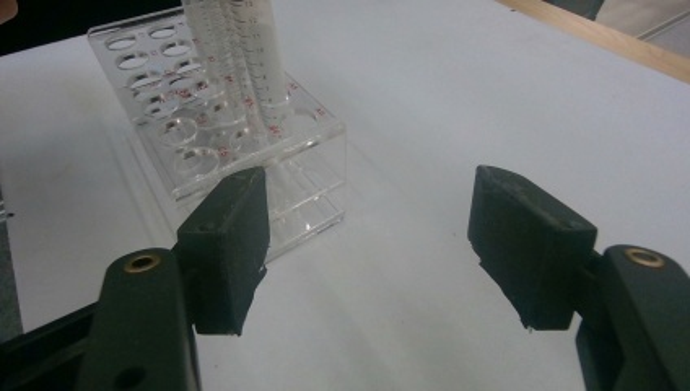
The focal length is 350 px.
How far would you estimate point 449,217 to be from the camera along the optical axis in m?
0.213

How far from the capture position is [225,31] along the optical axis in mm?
183

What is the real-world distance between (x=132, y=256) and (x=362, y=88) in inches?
9.93

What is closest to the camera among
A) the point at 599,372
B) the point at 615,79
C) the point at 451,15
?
the point at 599,372

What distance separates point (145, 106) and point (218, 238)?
13.2cm

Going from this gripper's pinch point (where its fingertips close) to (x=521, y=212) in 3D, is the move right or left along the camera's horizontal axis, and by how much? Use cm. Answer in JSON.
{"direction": "right", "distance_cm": 3.1}

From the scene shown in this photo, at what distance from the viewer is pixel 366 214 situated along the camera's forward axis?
0.701 feet

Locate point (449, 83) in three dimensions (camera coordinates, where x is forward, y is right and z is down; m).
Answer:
(0.301, 0.091, -0.096)

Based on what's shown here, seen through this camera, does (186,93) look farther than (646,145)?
No

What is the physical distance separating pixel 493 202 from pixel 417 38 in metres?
0.306

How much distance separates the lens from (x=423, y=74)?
31.0 centimetres

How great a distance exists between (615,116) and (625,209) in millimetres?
101

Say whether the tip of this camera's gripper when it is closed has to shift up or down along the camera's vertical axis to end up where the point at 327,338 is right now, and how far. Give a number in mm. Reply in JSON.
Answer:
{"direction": "down", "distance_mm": 59}

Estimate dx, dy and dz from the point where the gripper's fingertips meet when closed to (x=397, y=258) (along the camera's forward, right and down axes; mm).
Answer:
(83, 21, 26)

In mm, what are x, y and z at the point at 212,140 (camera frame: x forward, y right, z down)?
(151, -56, -24)

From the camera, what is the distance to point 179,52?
0.654 feet

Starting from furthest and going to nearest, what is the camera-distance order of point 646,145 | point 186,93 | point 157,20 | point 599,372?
point 646,145 → point 157,20 → point 186,93 → point 599,372

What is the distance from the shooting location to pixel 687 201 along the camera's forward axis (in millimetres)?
224

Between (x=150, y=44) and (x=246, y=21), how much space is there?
3.99 inches

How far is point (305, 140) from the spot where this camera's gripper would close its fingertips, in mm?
56

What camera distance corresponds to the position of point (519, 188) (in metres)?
0.086

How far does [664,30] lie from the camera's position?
1830 mm

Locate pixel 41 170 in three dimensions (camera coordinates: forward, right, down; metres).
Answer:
(0.234, -0.202, -0.018)

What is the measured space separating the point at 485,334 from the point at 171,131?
175 mm

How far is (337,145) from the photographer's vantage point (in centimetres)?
25.0

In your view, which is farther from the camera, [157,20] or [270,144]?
[157,20]

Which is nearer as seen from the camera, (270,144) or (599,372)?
(599,372)
